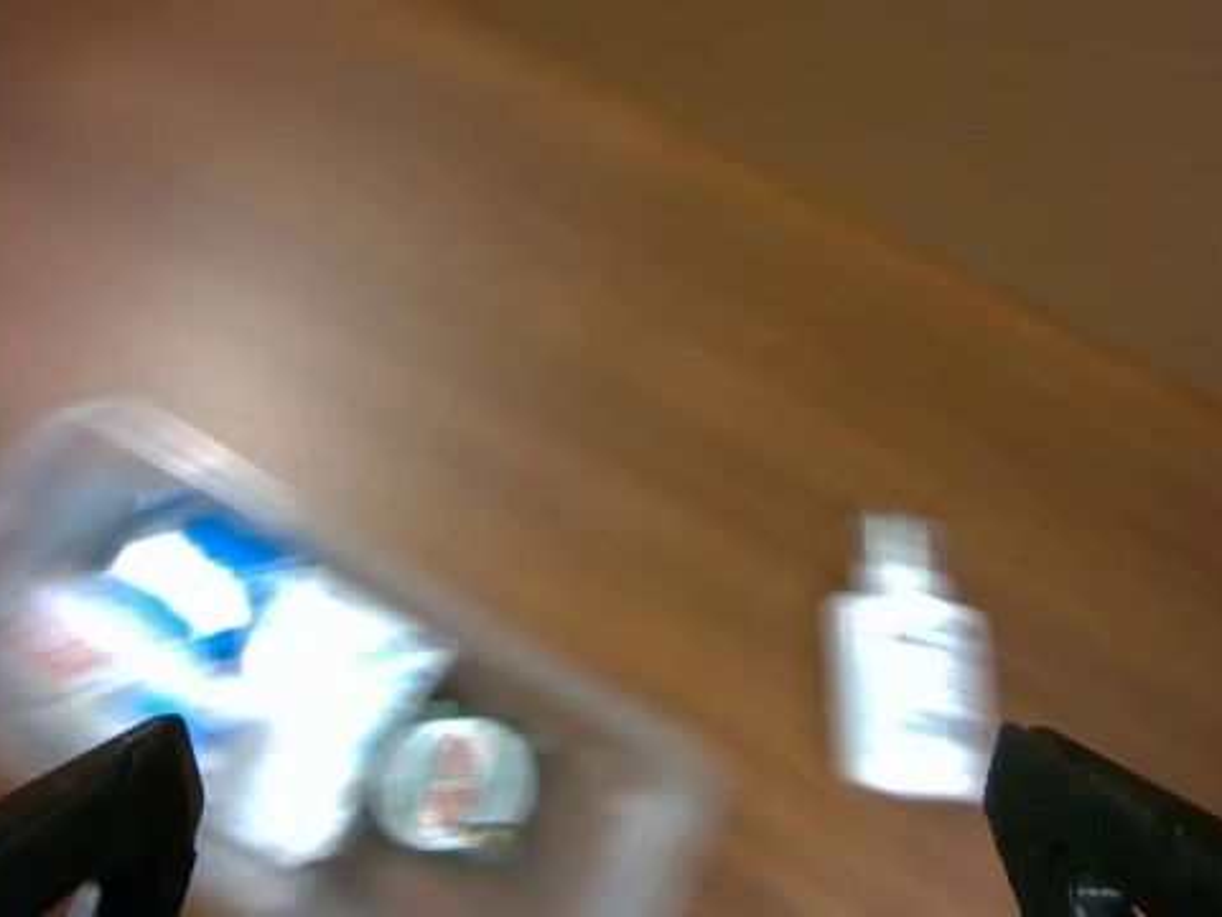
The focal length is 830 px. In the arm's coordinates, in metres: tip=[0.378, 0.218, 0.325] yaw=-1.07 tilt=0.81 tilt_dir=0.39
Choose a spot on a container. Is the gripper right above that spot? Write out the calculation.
Container: pixel (612, 844)
Going straight down, the gripper lands at: (539, 776)
Error right in the picture: about 0.037 m
Error up in the picture: about -0.030 m
Picture right, in the arm's axes = (cos(yaw), sin(yaw)) = (cos(-1.07), sin(-1.07)) = (0.480, -0.877)
Picture up, in the arm's axes = (-sin(yaw), cos(yaw)) = (0.877, 0.480)
Move = error right * picture right + error up * picture up = 0.037 * (0.480, -0.877) + (-0.030) * (0.877, 0.480) = (-0.009, -0.047) m
New position = tip + move = (0.378, 0.218) + (-0.009, -0.047) = (0.369, 0.171) m
Distance to move = sqrt((-0.009)^2 + (-0.047)^2) = 0.048 m
Lined up (within 0.02 m)? 0.048 >= 0.02, so no
